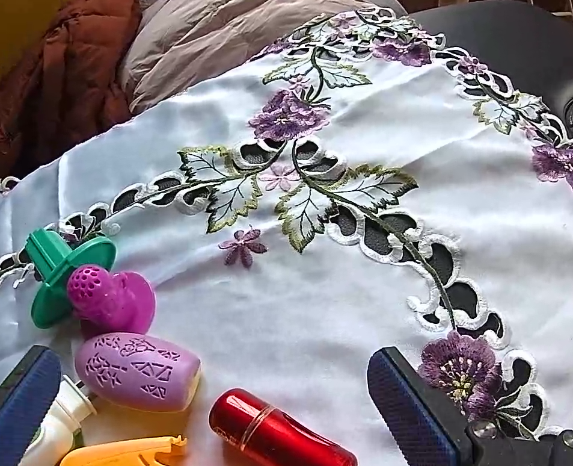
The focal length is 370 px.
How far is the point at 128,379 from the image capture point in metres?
0.163

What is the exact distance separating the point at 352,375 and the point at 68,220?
0.251 meters

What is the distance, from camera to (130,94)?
1.581 feet

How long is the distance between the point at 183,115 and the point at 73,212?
0.134 metres

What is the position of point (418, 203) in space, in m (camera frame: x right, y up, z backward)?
(0.085, 0.018, -0.226)

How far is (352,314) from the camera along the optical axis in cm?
19.4

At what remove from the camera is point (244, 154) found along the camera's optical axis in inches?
10.92

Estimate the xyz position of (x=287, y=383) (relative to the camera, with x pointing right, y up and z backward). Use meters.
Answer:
(0.002, -0.076, -0.178)

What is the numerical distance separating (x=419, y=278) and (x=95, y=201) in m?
0.252

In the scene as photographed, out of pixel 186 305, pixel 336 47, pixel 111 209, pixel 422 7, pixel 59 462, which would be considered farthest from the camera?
pixel 422 7

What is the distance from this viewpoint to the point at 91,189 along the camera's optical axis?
28.9 centimetres

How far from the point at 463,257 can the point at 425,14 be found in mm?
327

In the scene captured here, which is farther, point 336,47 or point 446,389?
point 336,47

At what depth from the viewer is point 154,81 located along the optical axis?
0.444 metres

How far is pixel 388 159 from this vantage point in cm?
25.0

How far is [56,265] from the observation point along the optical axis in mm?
201

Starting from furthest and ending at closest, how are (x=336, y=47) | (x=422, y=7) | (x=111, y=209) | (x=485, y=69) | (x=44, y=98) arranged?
(x=422, y=7) → (x=44, y=98) → (x=336, y=47) → (x=485, y=69) → (x=111, y=209)

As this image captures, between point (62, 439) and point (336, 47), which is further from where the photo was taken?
point (336, 47)

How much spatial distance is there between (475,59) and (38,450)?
457mm

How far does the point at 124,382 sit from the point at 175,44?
44.7 cm

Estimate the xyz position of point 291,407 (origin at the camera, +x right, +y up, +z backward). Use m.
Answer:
(0.005, -0.086, -0.170)

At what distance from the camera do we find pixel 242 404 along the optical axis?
0.154 m

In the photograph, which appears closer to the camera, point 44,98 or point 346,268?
point 346,268
